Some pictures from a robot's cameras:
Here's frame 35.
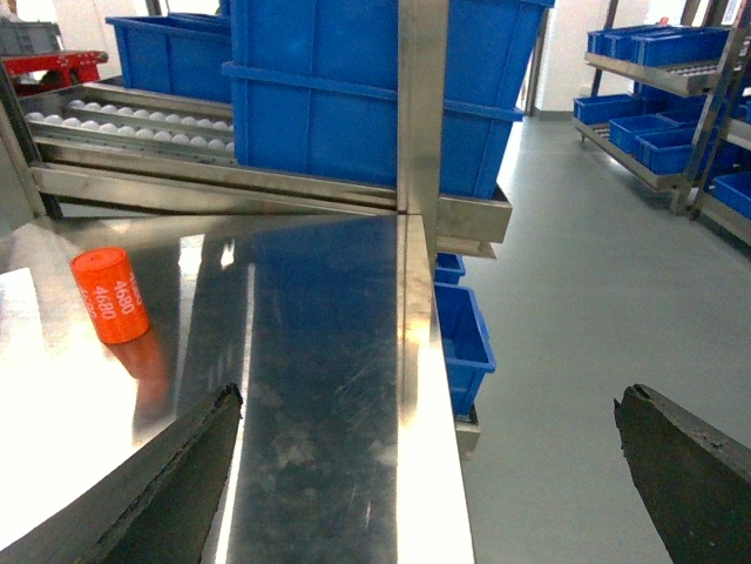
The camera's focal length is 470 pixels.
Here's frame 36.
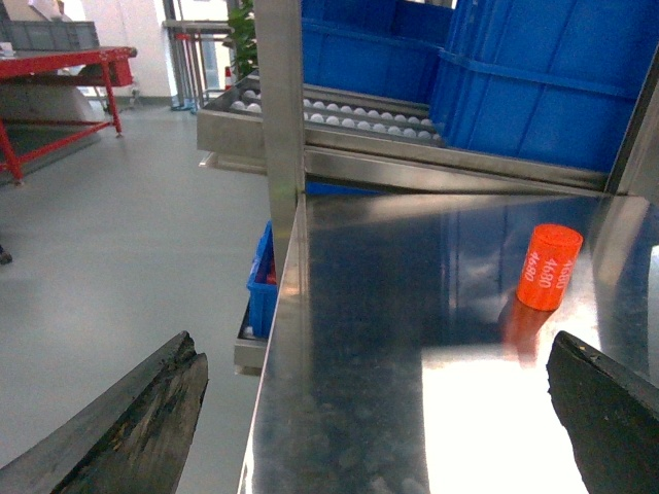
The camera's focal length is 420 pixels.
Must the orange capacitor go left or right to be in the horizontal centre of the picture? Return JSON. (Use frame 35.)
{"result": "right"}
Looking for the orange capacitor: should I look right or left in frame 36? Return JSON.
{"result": "right"}
